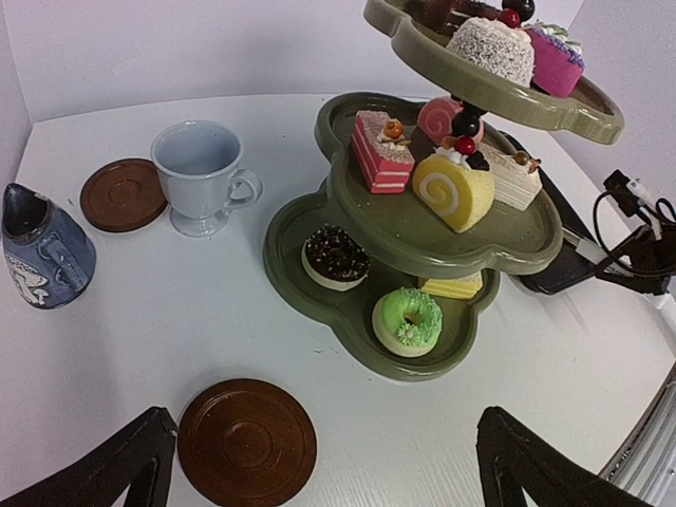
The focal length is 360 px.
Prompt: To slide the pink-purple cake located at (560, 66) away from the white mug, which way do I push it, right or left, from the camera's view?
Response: Right

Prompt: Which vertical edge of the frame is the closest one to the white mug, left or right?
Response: Left

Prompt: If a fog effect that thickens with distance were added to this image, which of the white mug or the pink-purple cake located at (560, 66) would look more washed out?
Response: The white mug

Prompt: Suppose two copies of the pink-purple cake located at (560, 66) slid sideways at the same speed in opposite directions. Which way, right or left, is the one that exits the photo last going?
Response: Left

